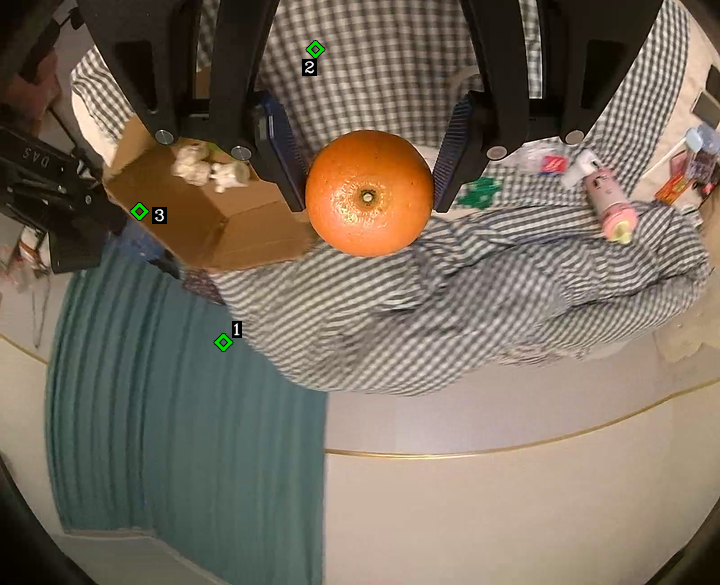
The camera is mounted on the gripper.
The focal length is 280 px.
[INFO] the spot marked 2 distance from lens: 26.4 centimeters
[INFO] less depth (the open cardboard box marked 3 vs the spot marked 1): the open cardboard box marked 3
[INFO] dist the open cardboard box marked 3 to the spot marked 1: 161.4 centimeters
